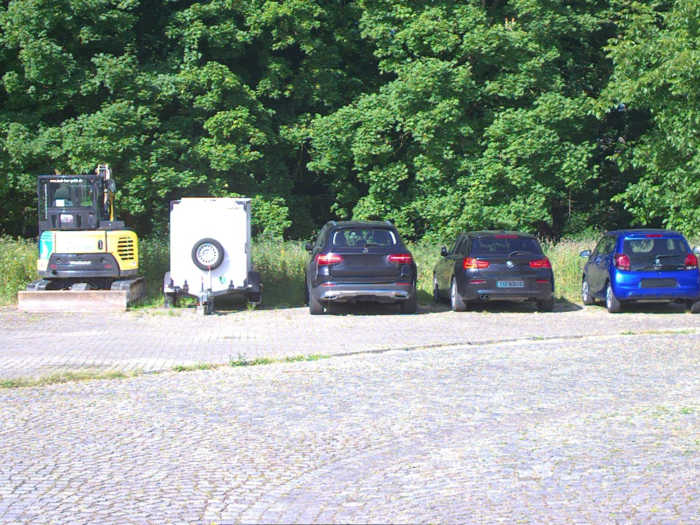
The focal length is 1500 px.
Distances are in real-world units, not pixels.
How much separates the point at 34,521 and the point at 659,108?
3109 centimetres

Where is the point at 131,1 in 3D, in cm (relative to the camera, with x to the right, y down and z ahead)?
(-553, -656, 3783)

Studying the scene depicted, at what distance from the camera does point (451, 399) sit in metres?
13.4

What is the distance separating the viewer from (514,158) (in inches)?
1655

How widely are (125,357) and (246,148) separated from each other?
19827 mm

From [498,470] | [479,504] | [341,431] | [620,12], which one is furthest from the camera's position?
[620,12]

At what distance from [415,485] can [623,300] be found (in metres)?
17.9

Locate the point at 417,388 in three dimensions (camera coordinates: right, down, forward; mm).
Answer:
(643, 1193, 14356)

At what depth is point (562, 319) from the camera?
82.1 ft

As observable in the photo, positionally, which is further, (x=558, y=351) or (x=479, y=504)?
(x=558, y=351)

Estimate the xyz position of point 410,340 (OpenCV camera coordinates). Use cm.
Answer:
(84, 108, 2097)

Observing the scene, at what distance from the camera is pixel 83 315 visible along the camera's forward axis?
26.0 meters

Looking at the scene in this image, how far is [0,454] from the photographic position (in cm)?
1020

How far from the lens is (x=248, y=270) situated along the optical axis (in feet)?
88.8

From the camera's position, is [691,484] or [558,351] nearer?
[691,484]

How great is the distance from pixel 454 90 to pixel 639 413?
2664 cm

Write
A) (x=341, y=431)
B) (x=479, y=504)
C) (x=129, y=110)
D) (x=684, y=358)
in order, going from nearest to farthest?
(x=479, y=504), (x=341, y=431), (x=684, y=358), (x=129, y=110)

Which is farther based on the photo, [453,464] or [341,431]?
[341,431]

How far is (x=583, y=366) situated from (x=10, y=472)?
343 inches

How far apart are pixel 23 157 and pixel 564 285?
54.9 feet

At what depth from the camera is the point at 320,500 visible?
8636mm

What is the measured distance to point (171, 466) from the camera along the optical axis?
31.9 feet

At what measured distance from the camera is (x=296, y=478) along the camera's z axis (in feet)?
30.7
